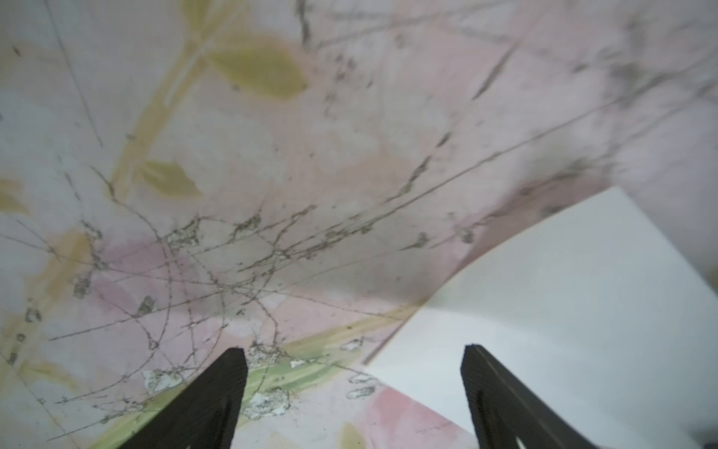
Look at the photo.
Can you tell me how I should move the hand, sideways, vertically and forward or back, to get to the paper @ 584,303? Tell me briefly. Roughly 0.103 m right, 0.005 m up and 0.022 m forward.
